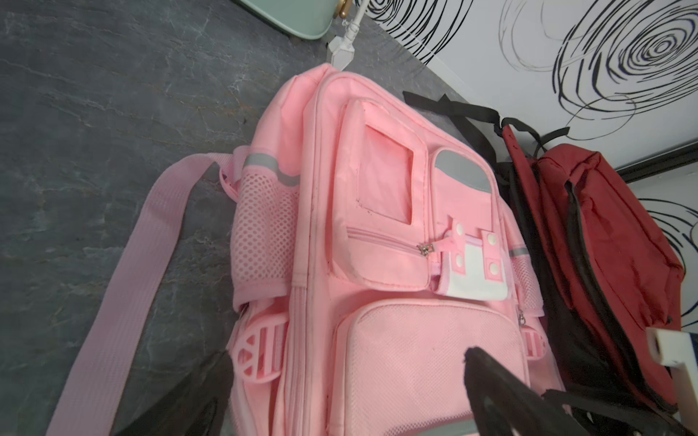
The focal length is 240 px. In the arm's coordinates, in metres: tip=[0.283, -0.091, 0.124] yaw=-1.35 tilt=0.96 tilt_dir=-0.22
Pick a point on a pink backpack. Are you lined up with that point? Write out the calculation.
Pink backpack: at (384, 276)
Going straight down, the gripper lands at: (291, 345)
Offset right in the picture ≈ 0.070 m
Offset up in the picture ≈ 0.043 m
Picture right, in the arm's axes = (cos(yaw), sin(yaw)) = (cos(-1.35), sin(-1.35)) = (0.219, -0.976)
Picture up, in the arm's axes = (-sin(yaw), cos(yaw)) = (0.976, 0.219)
Move = offset right × picture right + offset up × picture up = 0.070 × (0.219, -0.976) + 0.043 × (0.976, 0.219) = (0.057, -0.059) m
Goal = tip + move = (0.283, -0.091) + (0.057, -0.059) = (0.340, -0.150) m
Distance to move = √(0.057² + (-0.059)²) = 0.082 m
Lined up (within 0.02 m)? 0.082 ≥ 0.02, so no
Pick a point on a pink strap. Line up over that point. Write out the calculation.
Pink strap: at (88, 403)
Going straight down, the gripper lands at: (291, 345)
Offset right in the picture ≈ -0.095 m
Offset up in the picture ≈ -0.028 m
Picture right, in the arm's axes = (cos(yaw), sin(yaw)) = (cos(-1.35), sin(-1.35)) = (0.219, -0.976)
Picture up, in the arm's axes = (-sin(yaw), cos(yaw)) = (0.976, 0.219)
Move = offset right × picture right + offset up × picture up = -0.095 × (0.219, -0.976) + (-0.028) × (0.976, 0.219) = (-0.048, 0.087) m
Goal = tip + move = (0.283, -0.091) + (-0.048, 0.087) = (0.235, -0.004) m
Distance to move = √((-0.048)² + 0.087²) = 0.099 m
Already lined up (within 0.02 m)? 0.099 ≥ 0.02, so no
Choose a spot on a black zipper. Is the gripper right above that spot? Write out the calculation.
Black zipper: at (575, 230)
Going straight down, the gripper lands at: (291, 345)
Offset right in the picture ≈ 0.356 m
Offset up in the picture ≈ 0.114 m
Picture right, in the arm's axes = (cos(yaw), sin(yaw)) = (cos(-1.35), sin(-1.35)) = (0.219, -0.976)
Picture up, in the arm's axes = (-sin(yaw), cos(yaw)) = (0.976, 0.219)
Move = offset right × picture right + offset up × picture up = 0.356 × (0.219, -0.976) + 0.114 × (0.976, 0.219) = (0.189, -0.322) m
Goal = tip + move = (0.283, -0.091) + (0.189, -0.322) = (0.472, -0.413) m
Distance to move = √(0.189² + (-0.322)²) = 0.373 m
Lined up (within 0.02 m)? 0.373 ≥ 0.02, so no
